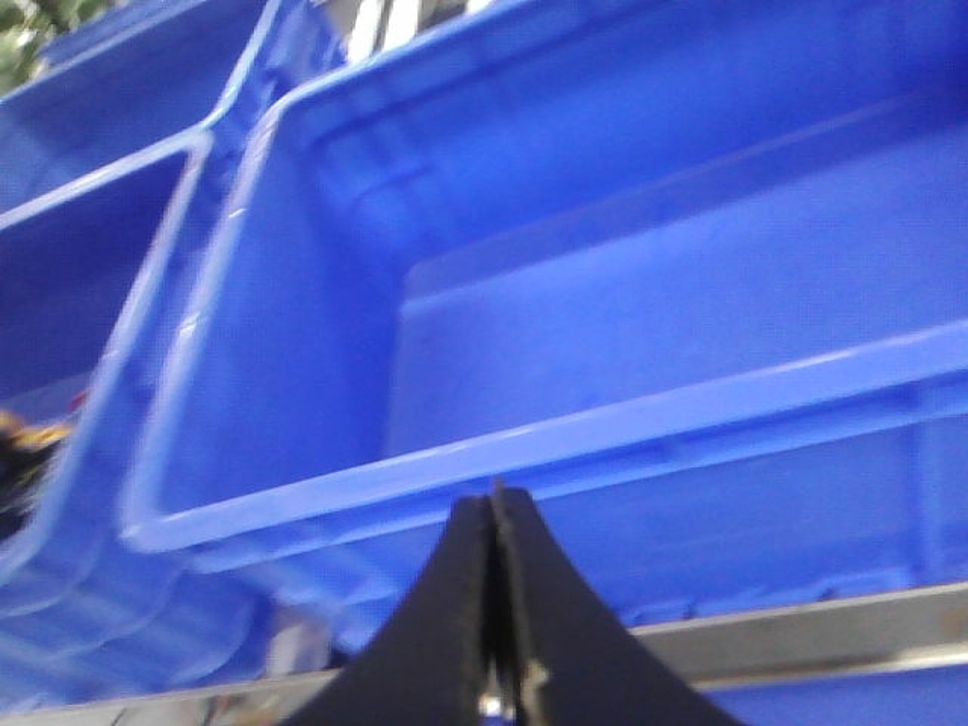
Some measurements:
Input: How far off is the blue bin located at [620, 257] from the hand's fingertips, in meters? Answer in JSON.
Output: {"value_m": 0.403}
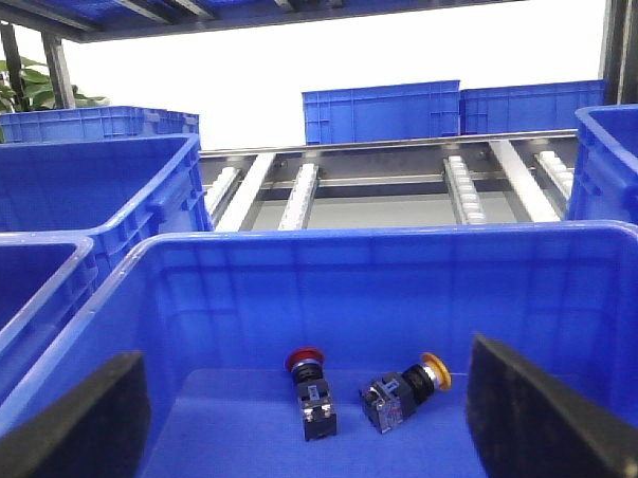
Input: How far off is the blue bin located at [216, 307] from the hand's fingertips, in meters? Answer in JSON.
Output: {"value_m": 0.405}
